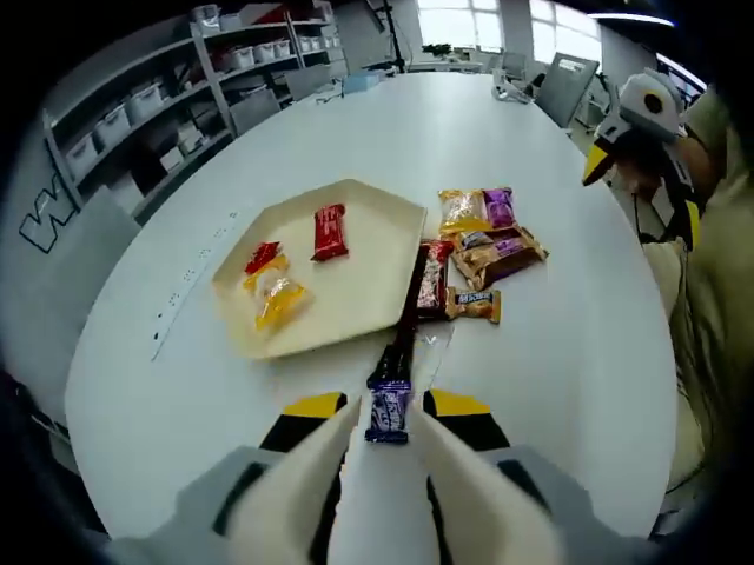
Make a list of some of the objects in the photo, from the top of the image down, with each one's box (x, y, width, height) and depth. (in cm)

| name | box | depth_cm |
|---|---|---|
| gray chair | [285, 65, 46, 36] | 174.9 |
| gray chair | [230, 88, 50, 47] | 163.9 |
| beige hexagonal tray | [212, 179, 214, 180] | 20.1 |
| yellow candy packet | [438, 191, 53, 44] | 22.5 |
| red candy packet | [311, 204, 38, 58] | 22.5 |
| brown snack packet | [451, 226, 97, 65] | 18.7 |
| yellow candy packet | [243, 254, 66, 78] | 19.1 |
| brown snack packet | [445, 286, 57, 38] | 17.2 |

